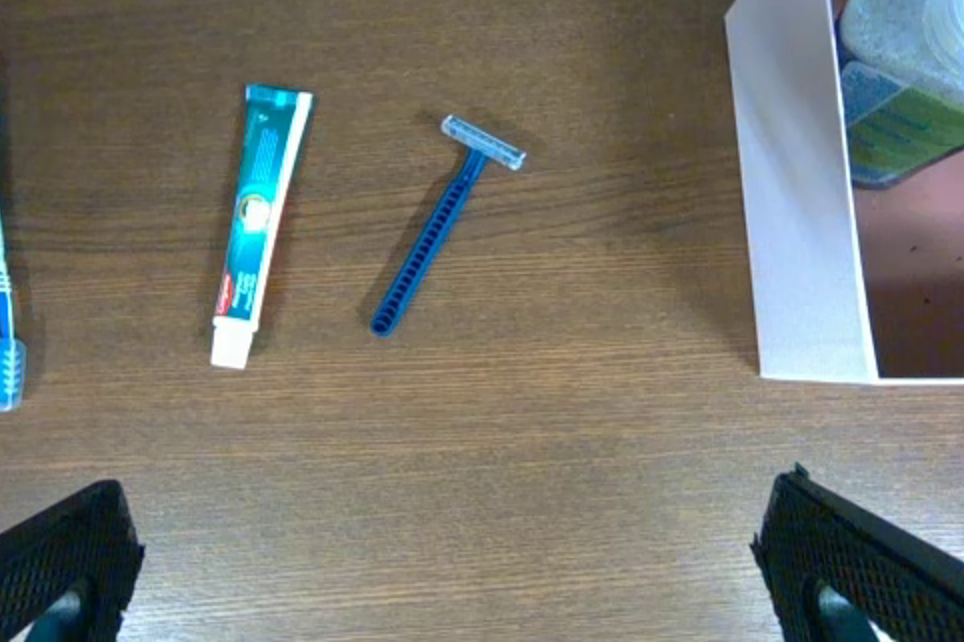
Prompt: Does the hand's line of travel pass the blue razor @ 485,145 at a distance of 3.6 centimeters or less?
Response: yes

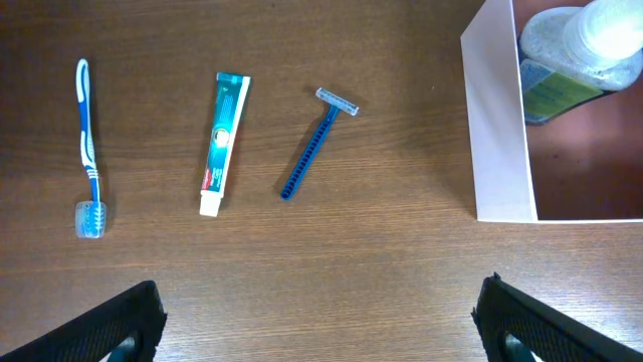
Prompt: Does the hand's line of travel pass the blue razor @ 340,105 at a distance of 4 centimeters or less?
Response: yes

